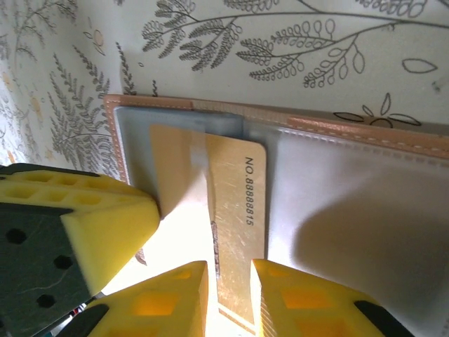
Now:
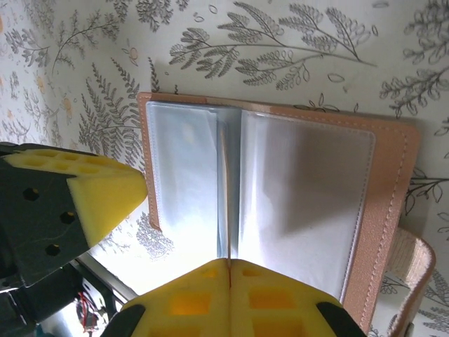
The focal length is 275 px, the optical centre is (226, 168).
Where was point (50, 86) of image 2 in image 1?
[16, 82]
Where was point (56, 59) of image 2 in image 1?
[16, 49]
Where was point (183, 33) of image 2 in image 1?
[158, 3]
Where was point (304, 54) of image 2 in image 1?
[356, 25]
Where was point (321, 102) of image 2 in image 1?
[386, 108]
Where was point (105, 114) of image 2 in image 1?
[76, 118]
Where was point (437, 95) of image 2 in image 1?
out of view
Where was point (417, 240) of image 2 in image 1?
out of view
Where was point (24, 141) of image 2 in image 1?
[3, 145]
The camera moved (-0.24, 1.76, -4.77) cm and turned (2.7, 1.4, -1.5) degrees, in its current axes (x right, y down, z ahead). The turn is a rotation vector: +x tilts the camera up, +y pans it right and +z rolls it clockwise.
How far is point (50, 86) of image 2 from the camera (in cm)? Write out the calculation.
Match in image 1: (16, 82)
Lens distortion: small
With the camera's turn undone = (16, 82) rotated by (-2.7, -1.4, 1.5) degrees = (10, 89)
Disparity in x = 10 - 50 = -40 px
Pixels from centre = 10 - 226 = -216 px
Depth = (focal length * move right - pixels from centre * move ahead) / disparity = (275 * (-0.24) - (-216) * (-4.77)) / (-40) = (-66 - 1030.32) / (-40) = -1096.32 / (-40) = 27.4 cm
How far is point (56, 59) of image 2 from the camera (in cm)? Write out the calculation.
Match in image 1: (16, 49)
Lens distortion: small
With the camera's turn undone = (16, 49) rotated by (-2.7, -1.4, 1.5) degrees = (12, 57)
Disparity in x = 12 - 56 = -44 px
Pixels from centre = 12 - 226 = -214 px
Depth = (focal length * move right - pixels from centre * move ahead) / disparity = (275 * (-0.24) - (-214) * (-4.77)) / (-44) = (-66 - 1020.78) / (-44) = -1086.78 / (-44) = 24.7 cm
